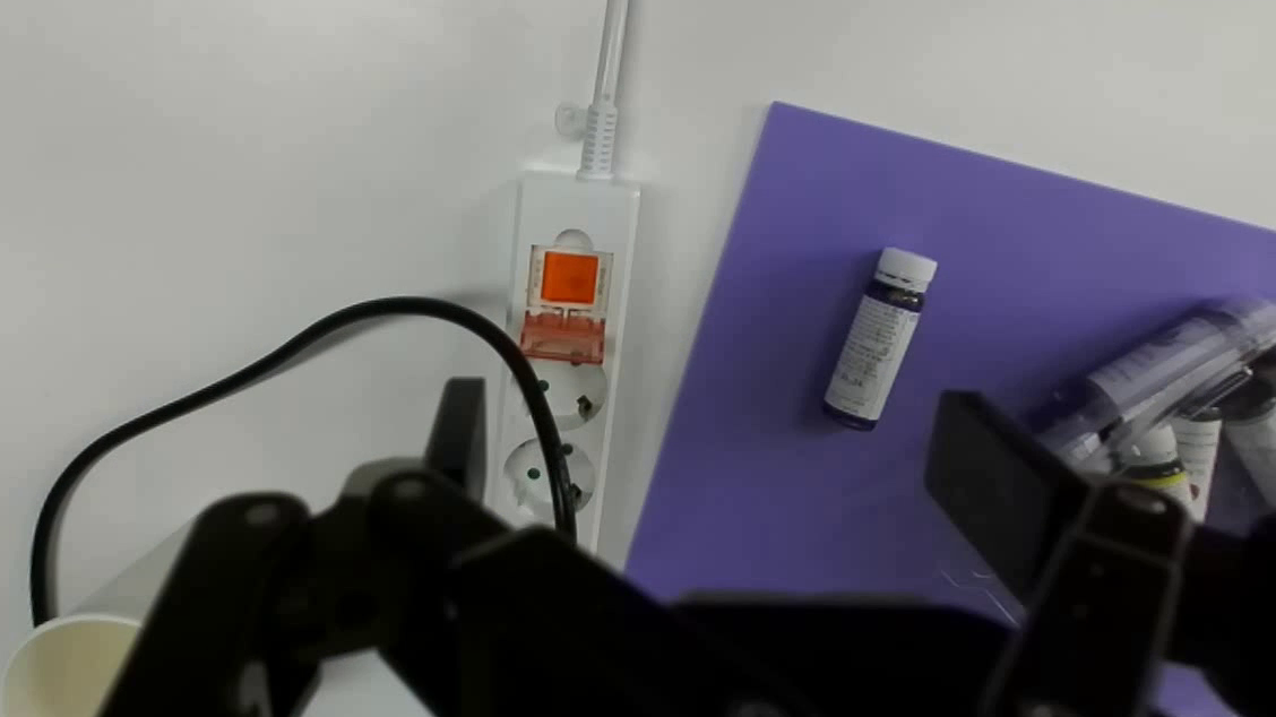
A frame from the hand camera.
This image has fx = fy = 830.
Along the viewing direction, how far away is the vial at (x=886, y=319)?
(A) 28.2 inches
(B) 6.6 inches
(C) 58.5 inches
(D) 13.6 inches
D
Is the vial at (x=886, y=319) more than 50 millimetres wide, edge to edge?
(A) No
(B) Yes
A
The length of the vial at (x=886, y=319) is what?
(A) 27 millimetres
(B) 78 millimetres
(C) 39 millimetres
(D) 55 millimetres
B
